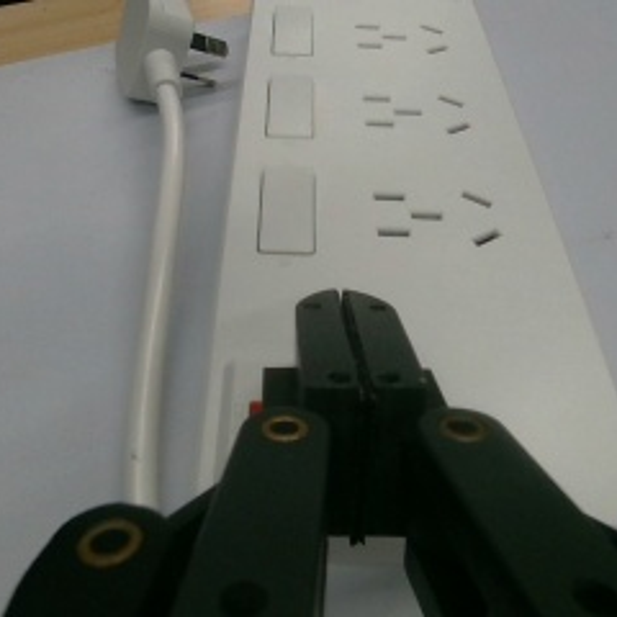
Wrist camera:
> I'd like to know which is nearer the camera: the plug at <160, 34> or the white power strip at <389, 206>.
the white power strip
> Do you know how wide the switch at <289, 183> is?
approximately 1.4 cm
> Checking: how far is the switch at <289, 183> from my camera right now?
approximately 14.8 cm
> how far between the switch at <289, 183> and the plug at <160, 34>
approximately 8.3 cm
